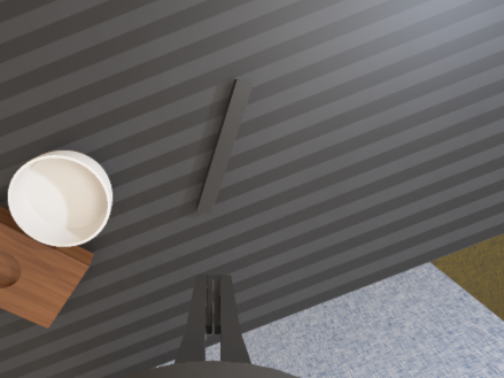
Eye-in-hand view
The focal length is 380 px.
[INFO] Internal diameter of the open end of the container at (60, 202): 7.5 centimetres
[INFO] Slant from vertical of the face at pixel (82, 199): 90 deg
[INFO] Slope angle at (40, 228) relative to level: 84 deg
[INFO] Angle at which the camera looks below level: 67 deg
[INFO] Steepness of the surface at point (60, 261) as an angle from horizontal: 1 deg
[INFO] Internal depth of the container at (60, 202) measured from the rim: 2.7 centimetres
